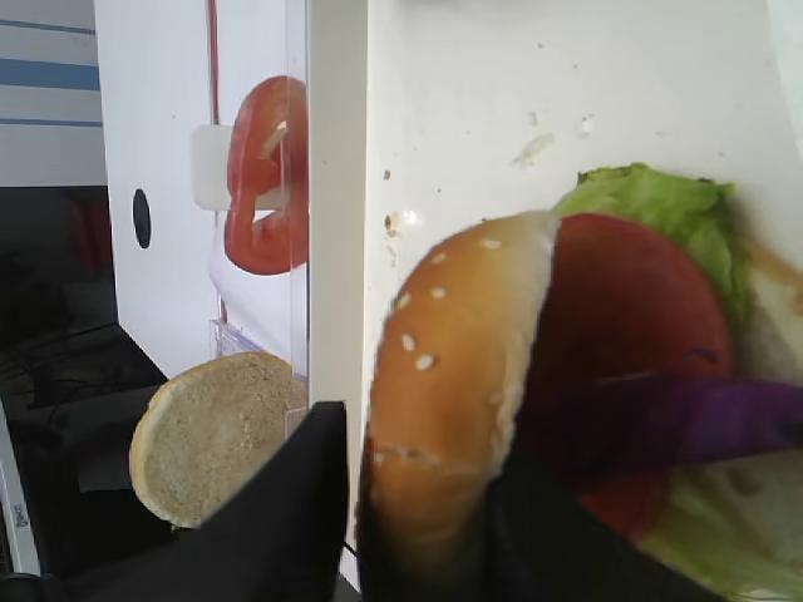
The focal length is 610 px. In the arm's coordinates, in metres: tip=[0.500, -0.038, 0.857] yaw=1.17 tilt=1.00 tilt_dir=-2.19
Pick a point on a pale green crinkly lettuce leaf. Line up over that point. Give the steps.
Pale green crinkly lettuce leaf: pixel (684, 207)
Going straight down, the gripper lands at: (554, 406)
Error right in the picture ≈ 0.011 m
Error up in the picture ≈ 0.046 m
Picture right, in the arm's axes = (cos(yaw), sin(yaw)) = (cos(1.17), sin(1.17)) = (0.390, 0.921)
Picture up, in the arm's axes = (-sin(yaw), cos(yaw)) = (-0.921, 0.390)
Move = error right · picture right + error up · picture up = 0.011 · (0.390, 0.921) + 0.046 · (-0.921, 0.390) = (-0.038, 0.028) m
Goal = tip + move = (0.500, -0.038) + (-0.038, 0.028) = (0.462, -0.010) m
Length of the move = √((-0.038)² + 0.028²) = 0.047 m
Already lined up (within 0.02 m)? 0.047 ≥ 0.02, so no
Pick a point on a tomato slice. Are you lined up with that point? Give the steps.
Tomato slice: pixel (631, 304)
Going straight down, the gripper lands at: (554, 406)
Error right in the picture ≈ 0.011 m
Error up in the picture ≈ 0.025 m
Picture right, in the arm's axes = (cos(yaw), sin(yaw)) = (cos(1.17), sin(1.17)) = (0.390, 0.921)
Picture up, in the arm's axes = (-sin(yaw), cos(yaw)) = (-0.921, 0.390)
Move = error right · picture right + error up · picture up = 0.011 · (0.390, 0.921) + 0.025 · (-0.921, 0.390) = (-0.019, 0.020) m
Goal = tip + move = (0.500, -0.038) + (-0.019, 0.020) = (0.481, -0.018) m
Length of the move = √((-0.019)² + 0.020²) = 0.028 m
Lined up (within 0.02 m)? 0.028 ≥ 0.02, so no
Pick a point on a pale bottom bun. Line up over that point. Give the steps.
Pale bottom bun: pixel (210, 427)
Going straight down, the gripper lands at: (554, 406)
Error right in the picture ≈ -0.192 m
Error up in the picture ≈ -0.073 m
Picture right, in the arm's axes = (cos(yaw), sin(yaw)) = (cos(1.17), sin(1.17)) = (0.390, 0.921)
Picture up, in the arm's axes = (-sin(yaw), cos(yaw)) = (-0.921, 0.390)
Move = error right · picture right + error up · picture up = -0.192 · (0.390, 0.921) + (-0.073) · (-0.921, 0.390) = (-0.008, -0.205) m
Goal = tip + move = (0.500, -0.038) + (-0.008, -0.205) = (0.492, -0.243) m
Length of the move = √((-0.008)² + (-0.205)²) = 0.205 m
Already lined up (within 0.02 m)? 0.205 ≥ 0.02, so no
